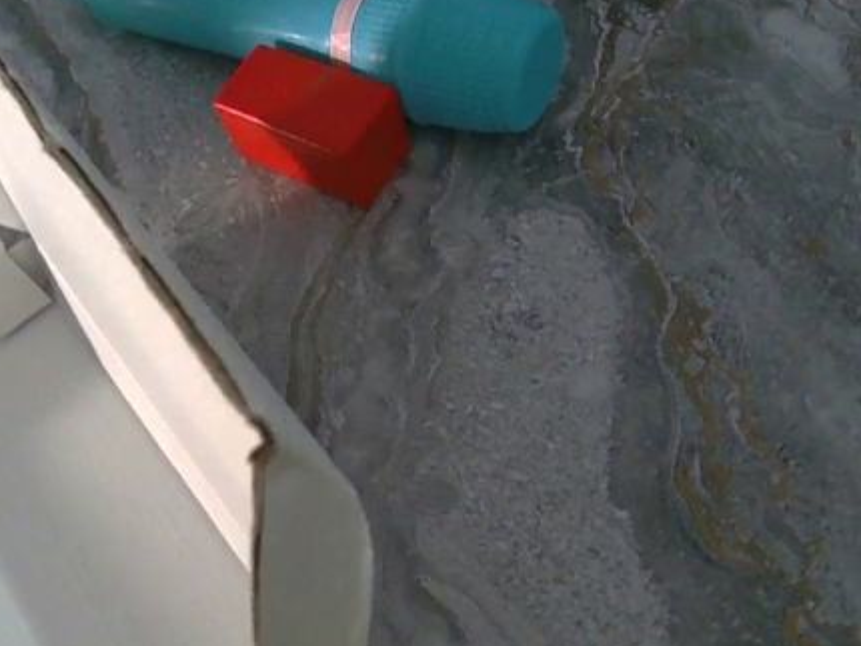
If the aim is to nudge the teal tube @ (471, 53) so it ends up nearer the small red block @ (307, 119), should the gripper contact the teal tube on its right or left side from the camera's perspective?
A: right
B: left
A
When the small red block @ (307, 119) is spotted before the teal tube during a straight side-to-side glance across the photo, toward which side, right or left, is the glance moving?
A: left
B: right
B
If someone blew on the box @ (45, 515) from the side facing the middle of the photo, which way would it drift in the image, right or left?
A: left
B: right
A
Suppose a robot drags the box @ (45, 515) a little to the left. Relative to the image, is that away from the centre or toward the centre?
A: toward the centre
B: away from the centre
B
